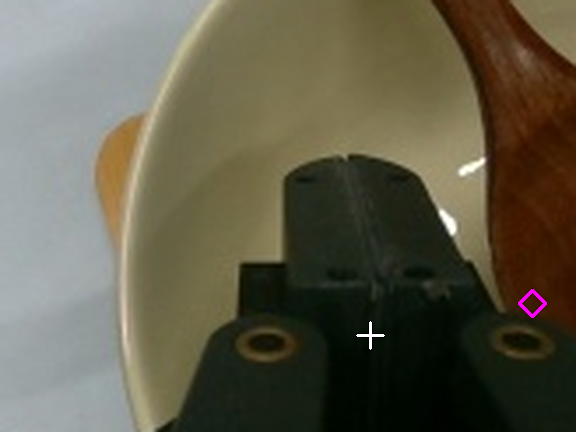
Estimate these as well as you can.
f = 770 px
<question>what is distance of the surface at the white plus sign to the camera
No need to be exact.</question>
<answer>Roughly 3 in.</answer>
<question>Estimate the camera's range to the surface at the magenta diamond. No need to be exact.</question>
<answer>Close to 5 in.</answer>
